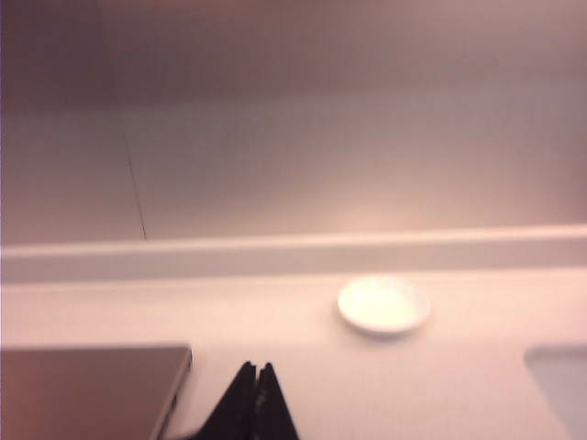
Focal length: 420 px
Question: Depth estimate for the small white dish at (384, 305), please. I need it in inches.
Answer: 19.3 inches

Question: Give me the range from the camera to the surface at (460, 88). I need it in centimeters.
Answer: 48.8 centimeters

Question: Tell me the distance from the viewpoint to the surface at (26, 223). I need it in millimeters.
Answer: 577 millimeters

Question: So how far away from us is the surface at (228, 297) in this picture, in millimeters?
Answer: 538 millimeters

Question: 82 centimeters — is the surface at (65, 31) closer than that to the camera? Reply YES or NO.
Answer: YES

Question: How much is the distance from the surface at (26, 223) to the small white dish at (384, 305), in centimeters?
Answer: 49.4 centimeters

